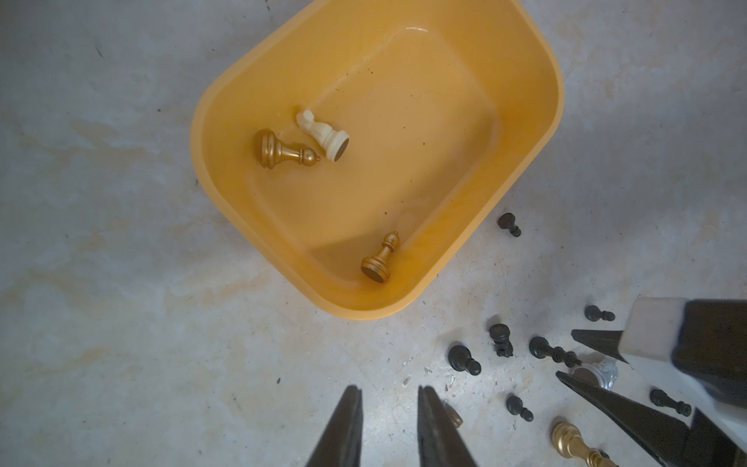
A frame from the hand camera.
In the image, which vertical direction moves the gripper away from the gold pawn near (569,443)?
up
On the screen, which way vertically is the gold pawn near (569,443) from the black pawn near (463,362)? Up or down?
down
Hey, if I nudge the gripper 7 cm forward, are the fingertips going to end up past the black pawn near (463,362)?
no
In the camera view, which horizontal direction from the gripper is the black pawn near (463,362) in?
right
Which sideways direction should the gripper take to line up with the gold pawn near (569,443)?
right
Say the robot moves its gripper 10 cm forward in the direction it's pointing. Would the fingertips end up past where they'd be level with the gold pawn near (569,443)?
yes
